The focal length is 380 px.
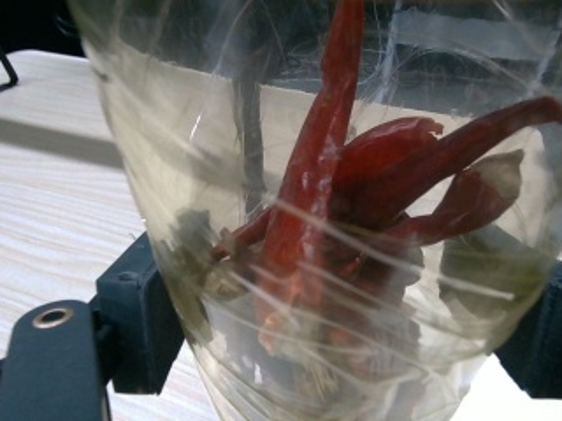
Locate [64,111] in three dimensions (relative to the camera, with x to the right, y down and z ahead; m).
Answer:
(-0.258, -0.118, 0.461)

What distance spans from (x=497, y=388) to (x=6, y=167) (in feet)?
1.440

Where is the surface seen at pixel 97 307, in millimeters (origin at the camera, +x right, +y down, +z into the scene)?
(-34, 18, 72)

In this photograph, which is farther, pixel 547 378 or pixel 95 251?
pixel 95 251

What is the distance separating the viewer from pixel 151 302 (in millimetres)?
73

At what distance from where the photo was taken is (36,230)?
303mm

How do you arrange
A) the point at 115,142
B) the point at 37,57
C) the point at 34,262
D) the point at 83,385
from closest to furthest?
1. the point at 83,385
2. the point at 34,262
3. the point at 115,142
4. the point at 37,57

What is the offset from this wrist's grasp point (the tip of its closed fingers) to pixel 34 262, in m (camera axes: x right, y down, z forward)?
(-0.189, 0.031, 0.166)

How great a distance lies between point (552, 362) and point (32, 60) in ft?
2.395

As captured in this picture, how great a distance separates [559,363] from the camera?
0.070 meters

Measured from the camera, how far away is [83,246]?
28.9 cm

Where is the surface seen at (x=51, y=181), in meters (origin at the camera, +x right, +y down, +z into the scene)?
(-0.209, -0.026, 0.352)

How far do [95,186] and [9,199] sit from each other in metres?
0.070

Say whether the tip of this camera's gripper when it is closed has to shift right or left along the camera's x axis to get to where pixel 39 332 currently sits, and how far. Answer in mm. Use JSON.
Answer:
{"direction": "left", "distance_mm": 50}

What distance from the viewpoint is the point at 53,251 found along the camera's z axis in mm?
285

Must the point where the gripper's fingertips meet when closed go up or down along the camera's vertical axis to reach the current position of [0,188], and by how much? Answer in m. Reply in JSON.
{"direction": "up", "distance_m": 0.026}

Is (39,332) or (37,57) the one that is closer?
(39,332)

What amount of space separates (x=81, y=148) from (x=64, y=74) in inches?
8.99

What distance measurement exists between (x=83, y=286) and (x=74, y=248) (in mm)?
42

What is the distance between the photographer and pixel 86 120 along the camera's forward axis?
44.2 centimetres

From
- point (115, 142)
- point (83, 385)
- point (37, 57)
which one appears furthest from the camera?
point (37, 57)

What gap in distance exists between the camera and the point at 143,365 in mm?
73

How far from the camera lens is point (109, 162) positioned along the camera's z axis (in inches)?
14.74

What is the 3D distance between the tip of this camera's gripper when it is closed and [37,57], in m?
0.678

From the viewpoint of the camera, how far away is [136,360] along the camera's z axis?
7.2 centimetres

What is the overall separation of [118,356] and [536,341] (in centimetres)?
7.9

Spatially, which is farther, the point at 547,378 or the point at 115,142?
the point at 115,142
